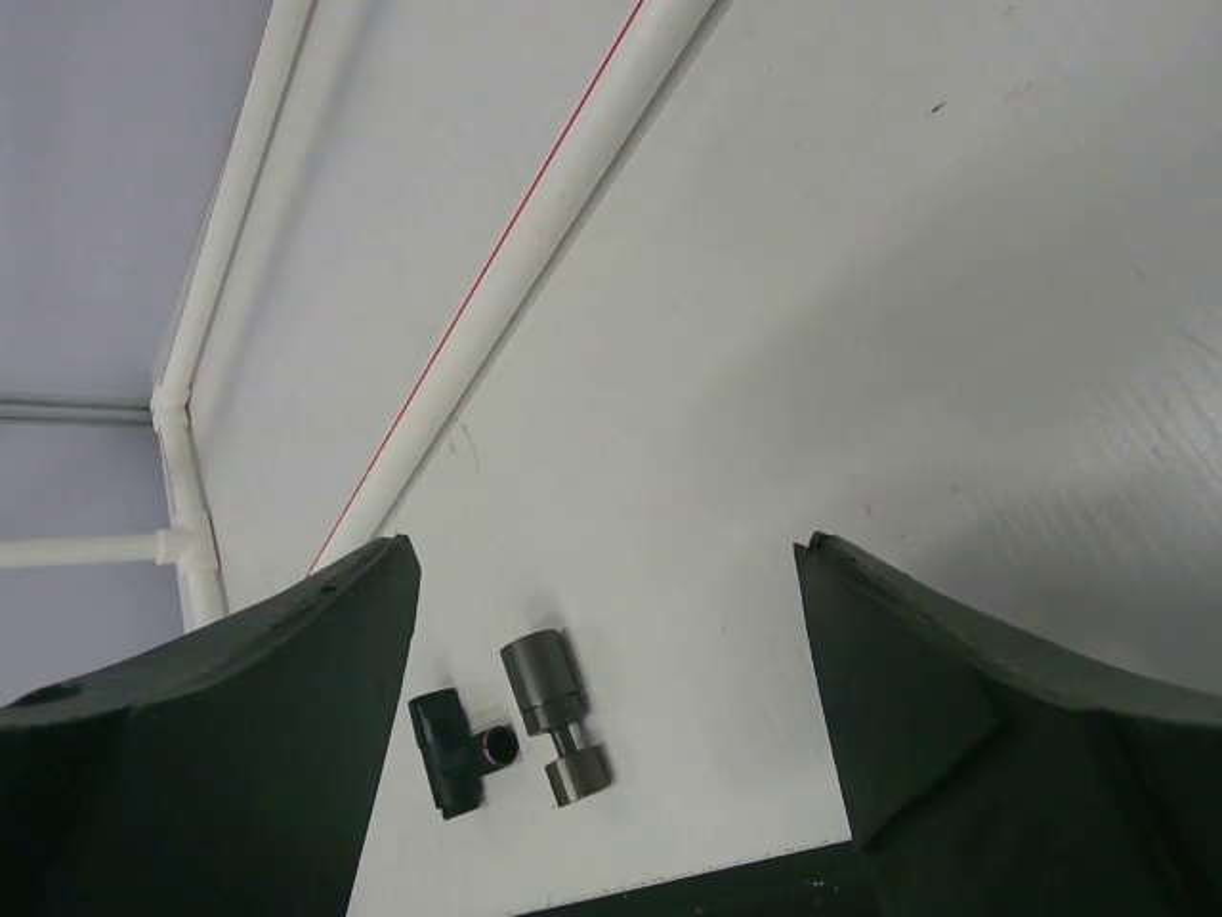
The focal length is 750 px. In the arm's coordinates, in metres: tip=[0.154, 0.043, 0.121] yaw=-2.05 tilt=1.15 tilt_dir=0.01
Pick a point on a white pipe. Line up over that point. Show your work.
White pipe: at (663, 27)
Spot straight below the gripper: (877, 539)
Offset right in the image ≈ -0.070 m
Offset up in the image ≈ 0.188 m
Image right, in the arm's axes = (cos(yaw), sin(yaw)) = (cos(-2.05), sin(-2.05)) = (-0.461, -0.887)
Image up, in the arm's axes = (-sin(yaw), cos(yaw)) = (0.887, -0.461)
Move = offset right * image right + offset up * image up = -0.070 * (-0.461, -0.887) + 0.188 * (0.887, -0.461) = (0.199, -0.025) m
Goal = tip + move = (0.154, 0.043) + (0.199, -0.025) = (0.353, 0.018) m
Length of the move = sqrt(0.199^2 + (-0.025)^2) = 0.201 m
Lined up before moving (within 0.02 m)? 0.201 >= 0.02, so no
